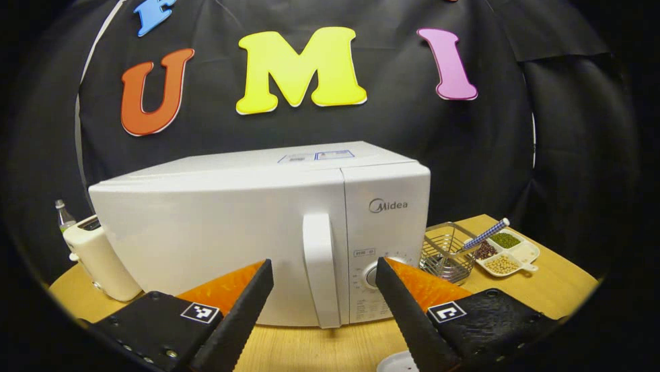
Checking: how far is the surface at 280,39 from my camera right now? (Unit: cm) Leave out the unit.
45.6
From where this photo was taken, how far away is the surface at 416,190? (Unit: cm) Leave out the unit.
15.7
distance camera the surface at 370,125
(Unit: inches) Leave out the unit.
21.1
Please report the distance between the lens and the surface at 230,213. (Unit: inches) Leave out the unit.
6.0
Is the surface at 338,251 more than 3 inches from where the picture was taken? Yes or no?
yes
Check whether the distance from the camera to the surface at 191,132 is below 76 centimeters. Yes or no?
yes
